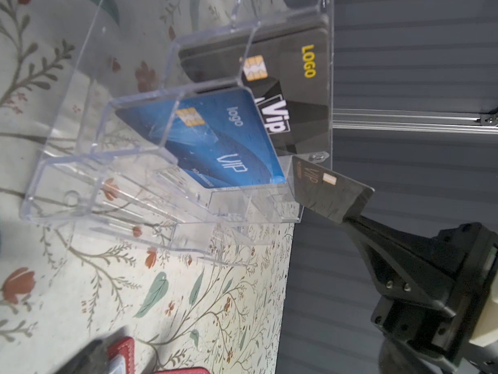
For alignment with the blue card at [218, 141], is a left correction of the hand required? Yes
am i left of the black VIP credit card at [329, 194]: Yes
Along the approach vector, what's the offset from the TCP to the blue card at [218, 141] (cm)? 5.7 centimeters
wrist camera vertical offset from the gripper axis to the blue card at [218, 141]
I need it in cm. 5.3 centimeters up
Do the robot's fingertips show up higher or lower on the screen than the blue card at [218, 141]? Lower
